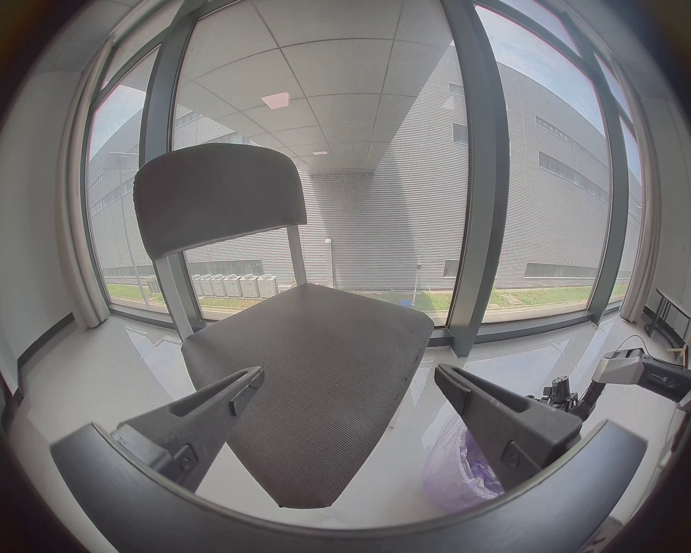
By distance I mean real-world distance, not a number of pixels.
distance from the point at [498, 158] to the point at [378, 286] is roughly 69 cm
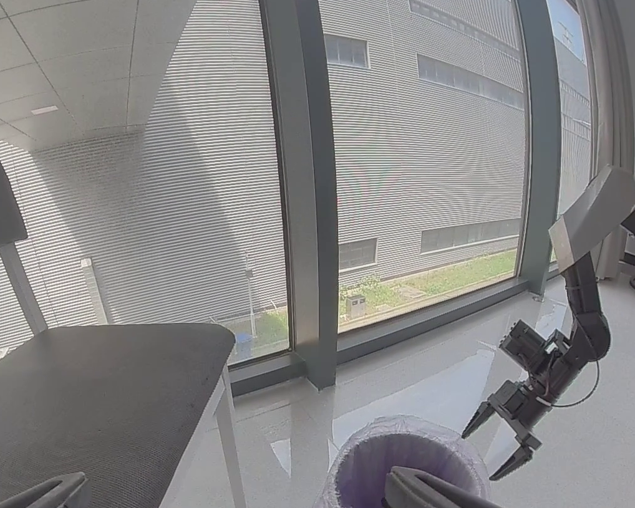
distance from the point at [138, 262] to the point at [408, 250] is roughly 93 cm
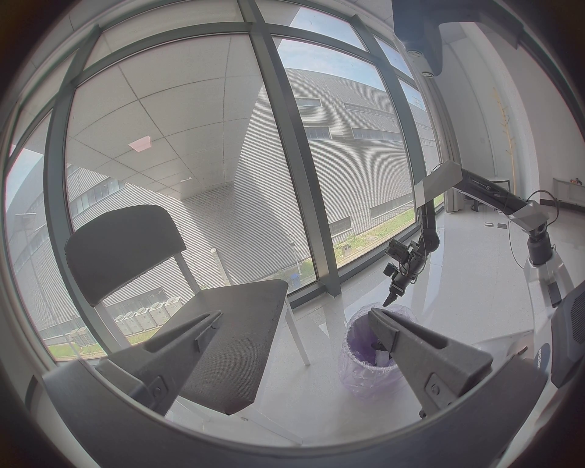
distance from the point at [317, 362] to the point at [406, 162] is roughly 187 cm
